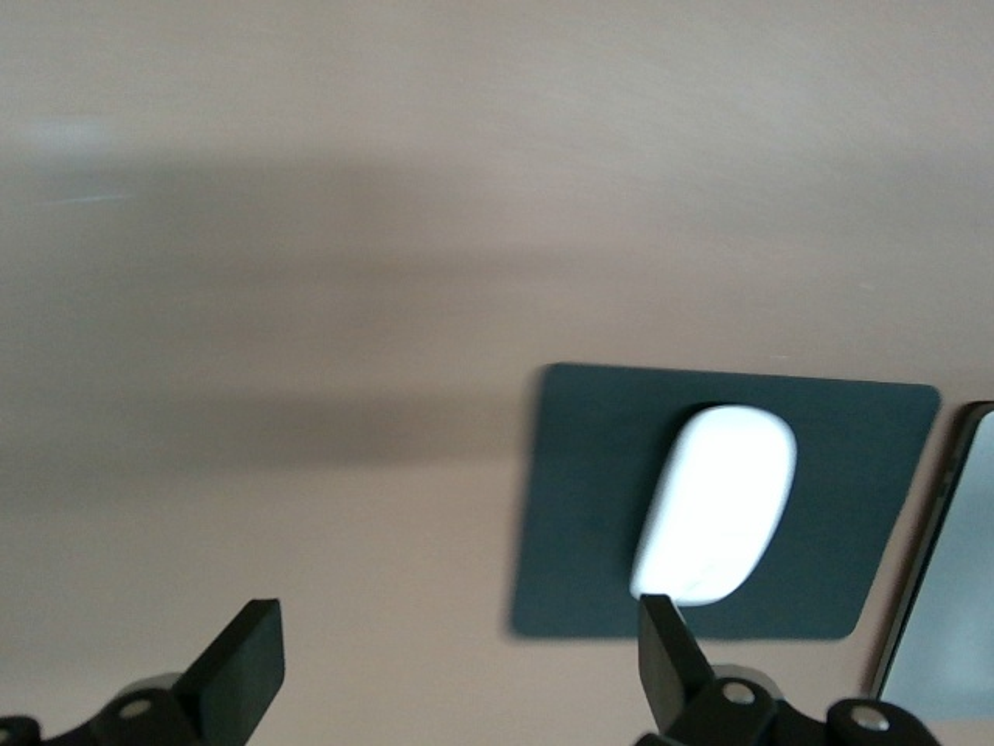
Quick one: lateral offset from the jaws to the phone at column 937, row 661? 268 millimetres right
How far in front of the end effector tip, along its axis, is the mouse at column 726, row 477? 111 millimetres
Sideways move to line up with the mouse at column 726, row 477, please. 112 millimetres right
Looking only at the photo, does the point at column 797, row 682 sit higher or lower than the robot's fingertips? lower
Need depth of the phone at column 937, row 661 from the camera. 354 millimetres
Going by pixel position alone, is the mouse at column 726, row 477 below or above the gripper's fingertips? above
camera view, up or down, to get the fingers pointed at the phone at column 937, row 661 down
